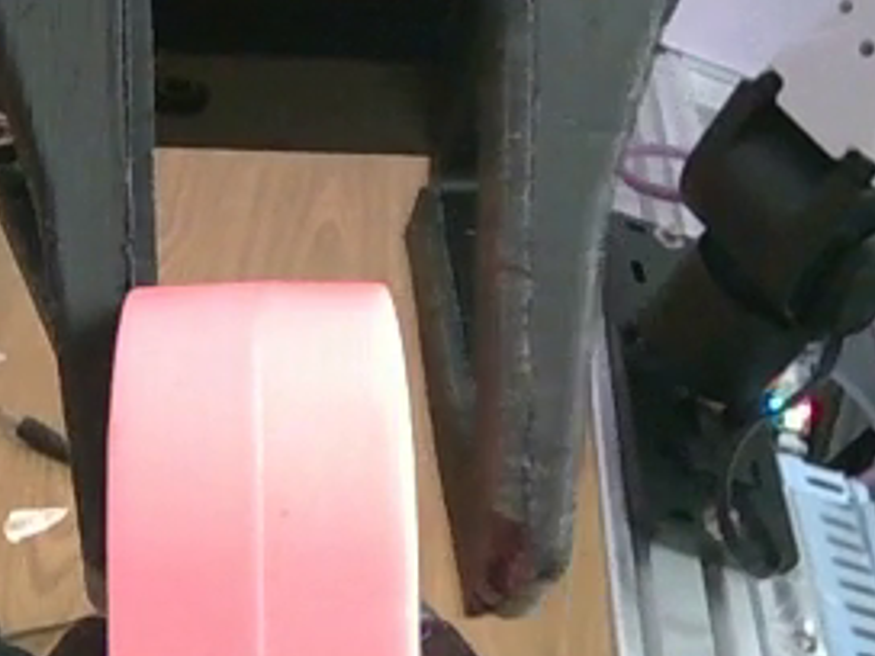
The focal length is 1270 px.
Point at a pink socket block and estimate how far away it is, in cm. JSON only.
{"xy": [258, 474], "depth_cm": 7.3}
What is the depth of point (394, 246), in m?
0.577
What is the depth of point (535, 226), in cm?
10.9
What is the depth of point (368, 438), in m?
0.072
